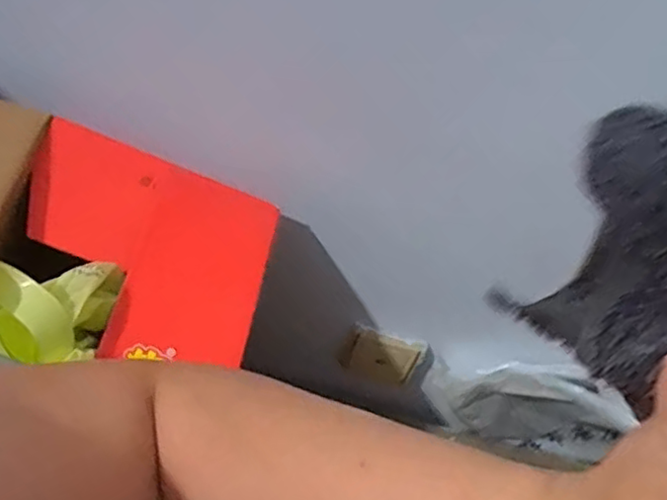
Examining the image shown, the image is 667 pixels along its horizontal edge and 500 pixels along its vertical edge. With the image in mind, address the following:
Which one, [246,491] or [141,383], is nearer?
[246,491]

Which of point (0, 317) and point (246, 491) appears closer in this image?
point (246, 491)

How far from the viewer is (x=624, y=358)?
212 mm

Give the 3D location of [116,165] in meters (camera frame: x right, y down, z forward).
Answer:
(-0.189, -0.074, 0.553)

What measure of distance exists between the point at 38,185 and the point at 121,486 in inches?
12.23

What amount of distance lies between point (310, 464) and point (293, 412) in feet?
0.091

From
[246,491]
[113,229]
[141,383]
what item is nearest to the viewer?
[246,491]

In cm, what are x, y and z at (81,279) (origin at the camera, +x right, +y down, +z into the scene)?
(-19.7, 2.3, 49.4)

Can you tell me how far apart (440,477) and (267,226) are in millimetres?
353

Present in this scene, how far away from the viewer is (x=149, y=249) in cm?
55.3

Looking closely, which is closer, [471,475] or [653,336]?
[653,336]

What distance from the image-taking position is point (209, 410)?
0.297 metres

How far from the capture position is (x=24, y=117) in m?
0.511

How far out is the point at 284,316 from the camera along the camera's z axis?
761mm

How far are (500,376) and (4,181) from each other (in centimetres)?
52.7

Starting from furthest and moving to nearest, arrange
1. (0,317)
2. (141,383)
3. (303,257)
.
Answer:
(303,257) → (0,317) → (141,383)

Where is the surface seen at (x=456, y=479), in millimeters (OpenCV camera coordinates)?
(48, 90, 256)

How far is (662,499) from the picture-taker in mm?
198

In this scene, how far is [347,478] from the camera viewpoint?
0.267m

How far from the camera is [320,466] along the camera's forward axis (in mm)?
274

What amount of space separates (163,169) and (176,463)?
33.9cm

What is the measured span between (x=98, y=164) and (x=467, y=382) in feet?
1.471

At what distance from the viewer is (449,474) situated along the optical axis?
0.850 ft
